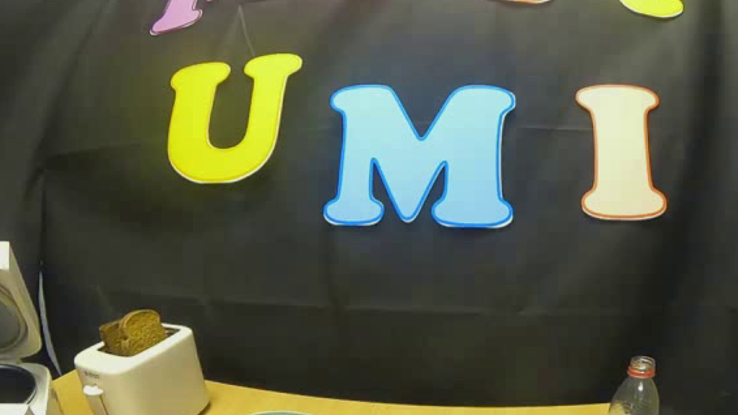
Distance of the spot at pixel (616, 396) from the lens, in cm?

35.2 cm

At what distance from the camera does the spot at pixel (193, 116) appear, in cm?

85.8 cm

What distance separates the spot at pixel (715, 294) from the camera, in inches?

21.0 in

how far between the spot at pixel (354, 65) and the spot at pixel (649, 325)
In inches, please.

31.4 in

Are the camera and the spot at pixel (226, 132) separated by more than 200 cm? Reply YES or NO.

NO

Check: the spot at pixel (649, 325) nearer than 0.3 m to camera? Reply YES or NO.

NO

